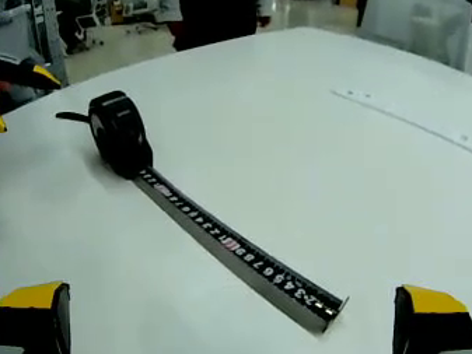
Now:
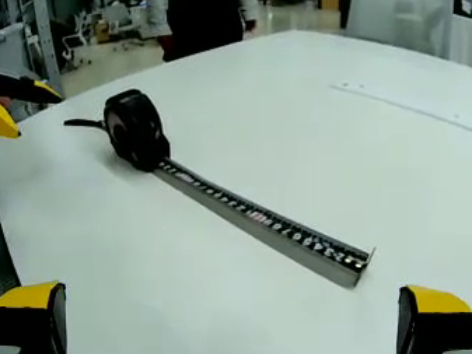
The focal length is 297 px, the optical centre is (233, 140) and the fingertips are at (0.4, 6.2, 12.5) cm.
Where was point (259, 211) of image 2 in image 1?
[233, 238]
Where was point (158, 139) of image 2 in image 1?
[141, 144]
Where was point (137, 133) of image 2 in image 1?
[118, 139]
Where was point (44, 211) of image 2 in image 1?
[23, 212]
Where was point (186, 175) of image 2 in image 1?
[165, 187]
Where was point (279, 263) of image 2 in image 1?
[247, 298]
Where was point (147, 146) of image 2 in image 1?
[128, 152]
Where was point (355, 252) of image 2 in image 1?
[329, 297]
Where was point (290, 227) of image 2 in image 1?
[263, 260]
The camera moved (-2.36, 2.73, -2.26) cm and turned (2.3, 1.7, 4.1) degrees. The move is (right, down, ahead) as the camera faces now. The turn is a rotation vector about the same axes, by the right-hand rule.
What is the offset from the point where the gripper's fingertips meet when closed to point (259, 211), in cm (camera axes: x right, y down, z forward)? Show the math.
Match in image 1: (233, 238)
Lens distortion: small
Corrected for the turn = (233, 238) rotated by (-2.3, -1.7, -4.1) degrees = (232, 251)
Shift in y = 251 - 211 = 40 px
Pixels from centre = 251 - 140 = 111 px
Depth = (focal length × move down - pixels from centre × move ahead) / shift = (297 × 2.73 - 111 × (-2.26)) / 40 = (810.81 - (-250.86)) / 40 = 1061.67 / 40 = 26.5 cm
Right of the camera ≈ 2.4 cm
Down from the camera ≈ 6.5 cm
Offset = (right, down, depth) - fingertips = (2.4, 6.5, 26.5) - (0.4, 6.2, 12.5) = (2.0, 0.3, 14.0) cm
Would closing now pinch that exact spot? no
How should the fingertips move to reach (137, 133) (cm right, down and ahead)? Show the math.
Match in image 1: (118, 139)
Lens distortion: too large to triangulate
Depth by eye ≈ 32.3 cm
Right of the camera ≈ -10.7 cm
Down from the camera ≈ -0.8 cm
Offset = (right, down, depth) - fingertips = (-10.7, -0.8, 32.3) - (0.4, 6.2, 12.5) = (-11.1, -7.0, 19.8) cm
Would closing now pinch that exact spot? no
